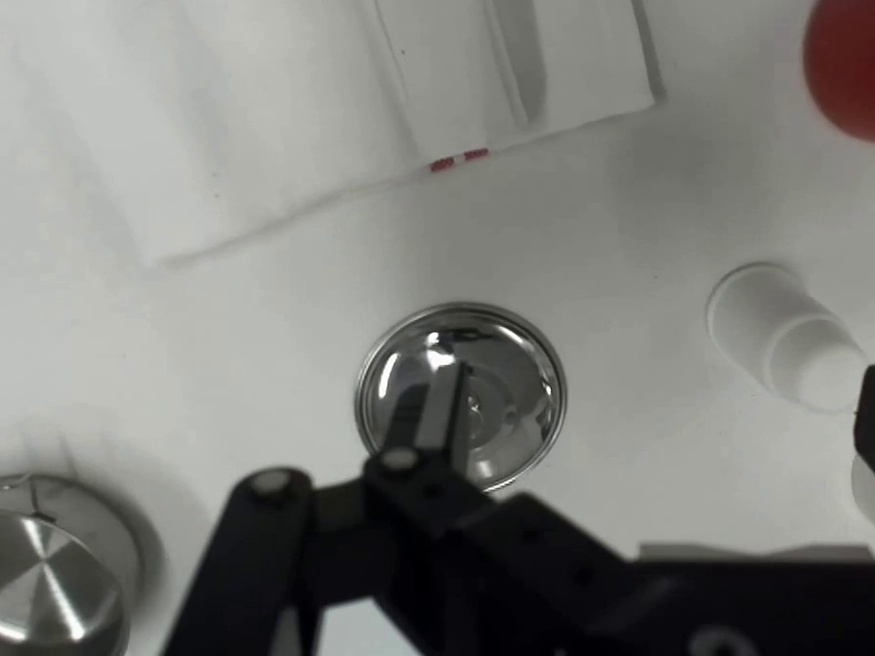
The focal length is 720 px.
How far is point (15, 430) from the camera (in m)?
0.30
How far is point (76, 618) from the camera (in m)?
0.32
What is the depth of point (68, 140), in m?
0.27
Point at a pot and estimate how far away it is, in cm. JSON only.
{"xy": [37, 569], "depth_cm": 31.5}
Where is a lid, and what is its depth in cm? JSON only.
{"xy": [515, 374], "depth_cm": 31.9}
